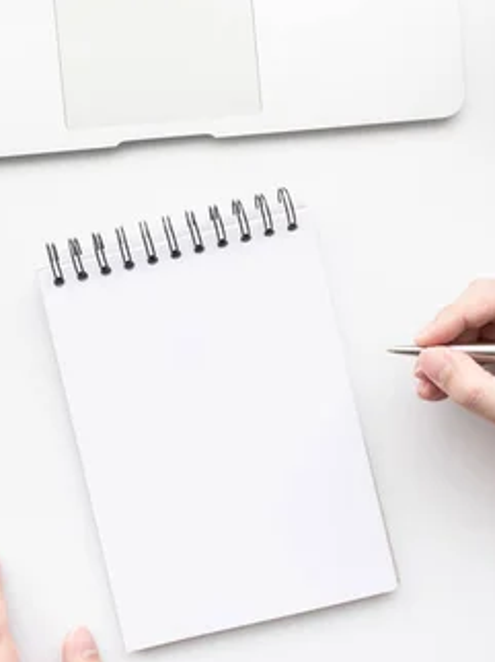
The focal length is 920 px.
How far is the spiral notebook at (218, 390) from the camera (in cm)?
63.3
